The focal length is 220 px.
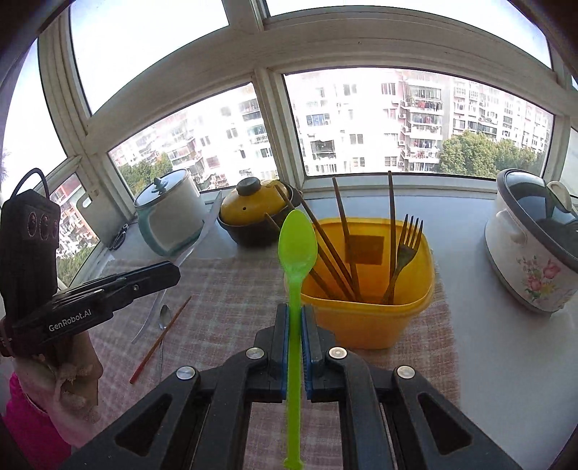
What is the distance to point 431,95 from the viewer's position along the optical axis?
339mm

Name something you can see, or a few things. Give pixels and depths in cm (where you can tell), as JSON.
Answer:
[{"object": "green plastic spoon", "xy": [297, 246], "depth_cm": 12.8}, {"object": "fork", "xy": [408, 239], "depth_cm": 22.1}, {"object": "yellow tub", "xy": [369, 318], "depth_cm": 18.5}, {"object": "floral rice cooker", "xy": [531, 246]}]

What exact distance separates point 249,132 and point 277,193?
0.720 feet

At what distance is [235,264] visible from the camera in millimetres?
437

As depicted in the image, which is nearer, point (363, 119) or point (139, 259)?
point (363, 119)

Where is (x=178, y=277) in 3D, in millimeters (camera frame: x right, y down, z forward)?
(-88, 20, 157)

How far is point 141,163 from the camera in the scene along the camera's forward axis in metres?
0.60

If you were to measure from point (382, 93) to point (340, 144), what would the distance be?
0.17 metres

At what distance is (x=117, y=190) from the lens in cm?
64.8

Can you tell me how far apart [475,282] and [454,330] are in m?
0.11

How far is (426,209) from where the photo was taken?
44.2cm

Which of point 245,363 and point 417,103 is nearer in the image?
point 245,363

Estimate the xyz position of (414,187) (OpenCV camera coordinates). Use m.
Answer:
(0.318, -0.164, 0.493)

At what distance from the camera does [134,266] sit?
1.703ft

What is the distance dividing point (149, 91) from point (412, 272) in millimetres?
669

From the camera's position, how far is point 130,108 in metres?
0.40

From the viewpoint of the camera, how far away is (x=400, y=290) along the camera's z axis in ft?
0.88

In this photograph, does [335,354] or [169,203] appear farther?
[169,203]
